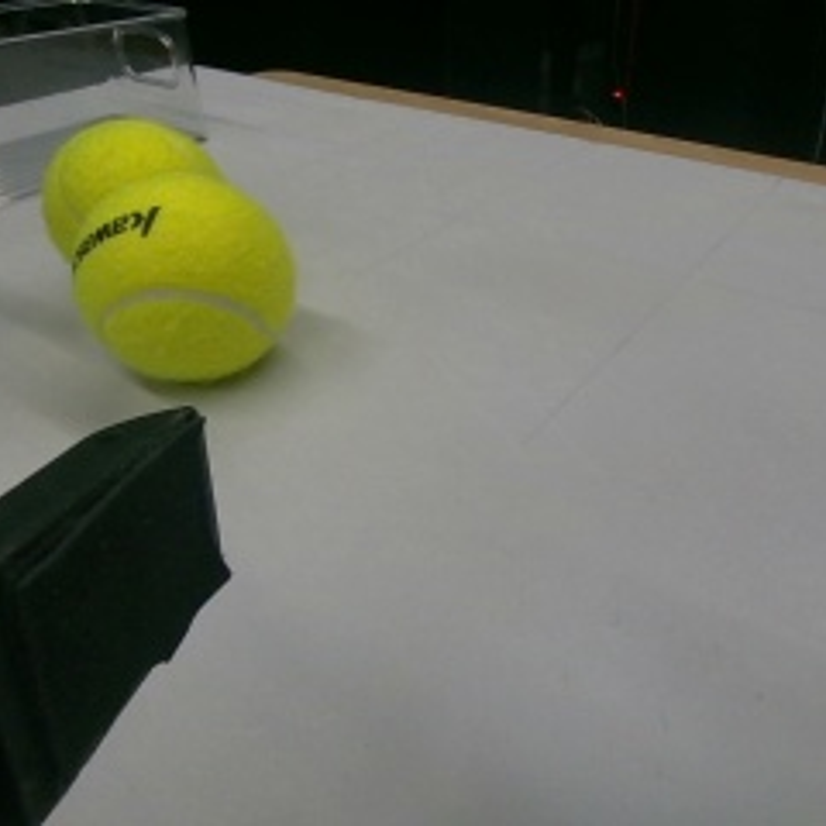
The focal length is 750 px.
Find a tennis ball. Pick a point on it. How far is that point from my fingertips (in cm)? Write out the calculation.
Where the fingertips would meet: pixel (577, 456), depth ≈ 11.2 cm
Tennis ball: pixel (184, 249), depth ≈ 21.2 cm
Forward = object depth − fingertip depth = 21.2 − 11.2 = 10.0 cm
Right of the fingertips ≈ -10.4 cm
Down from the fingertips ≈ -5.3 cm
Distance = √(forward² + right² + down²) = √(10.0² + (-10.4)² + (-5.3)²) = 15.4 cm
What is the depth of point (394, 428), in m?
0.231
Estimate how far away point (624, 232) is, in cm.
35.5
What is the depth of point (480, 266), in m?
0.324
